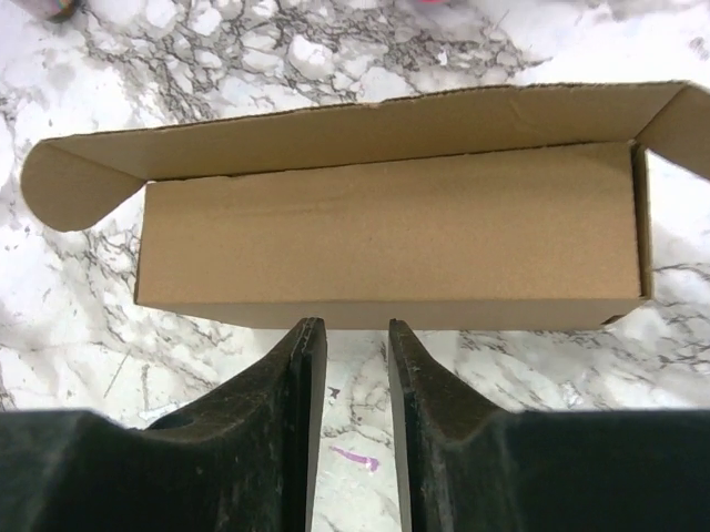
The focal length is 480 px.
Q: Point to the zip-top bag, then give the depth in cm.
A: not in this picture
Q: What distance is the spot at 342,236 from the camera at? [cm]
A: 16.4
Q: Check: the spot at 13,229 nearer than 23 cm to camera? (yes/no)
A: no
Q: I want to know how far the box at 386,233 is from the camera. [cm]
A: 15.9
